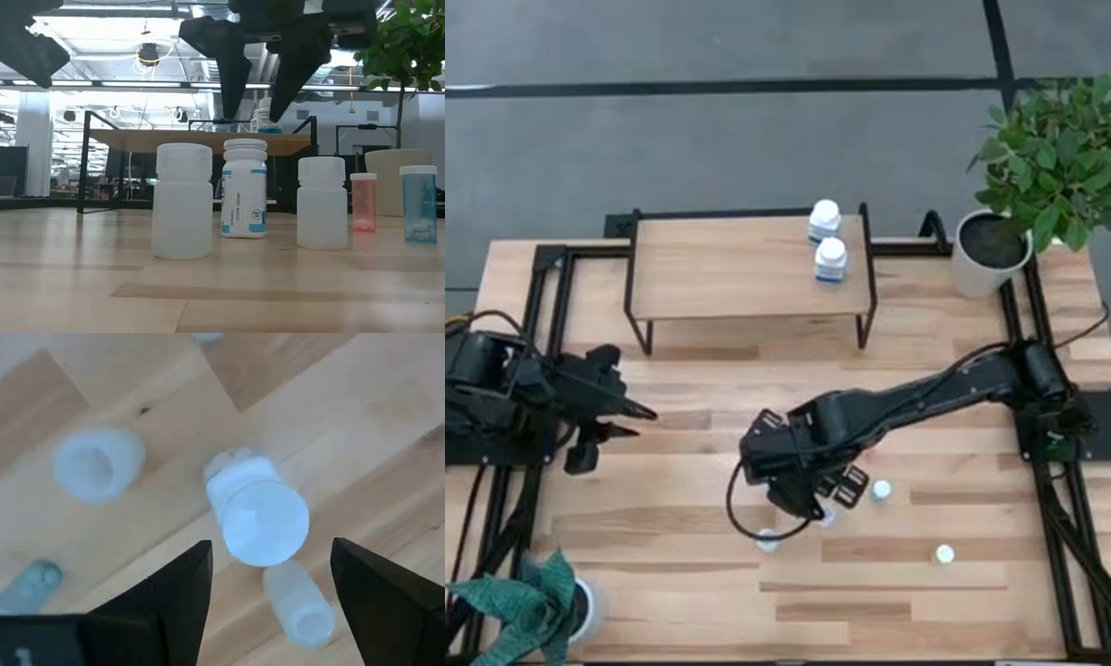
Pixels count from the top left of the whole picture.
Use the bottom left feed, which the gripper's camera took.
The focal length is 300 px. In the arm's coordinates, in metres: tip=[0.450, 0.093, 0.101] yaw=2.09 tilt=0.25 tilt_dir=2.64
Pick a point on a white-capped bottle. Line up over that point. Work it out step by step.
White-capped bottle: at (258, 518)
Spot straight below the gripper: (256, 533)
Gap right in the image ≈ 0.000 m
Gap up in the image ≈ 0.007 m
Image right, in the arm's axes = (cos(yaw), sin(yaw)) = (cos(2.09), sin(2.09)) = (-0.496, 0.868)
Image up, in the arm's axes = (-sin(yaw), cos(yaw)) = (-0.868, -0.496)
Move = gap right × image right + gap up × image up = 0.000 × (-0.496, 0.868) + 0.007 × (-0.868, -0.496) = (-0.006, -0.003) m
Target = tip + move = (0.450, 0.093) + (-0.006, -0.003) = (0.444, 0.090) m
Distance to move = √((-0.006)² + (-0.003)²) = 0.007 m
Lined up before moving (within 0.02 m)? 0.007 < 0.02, so yes
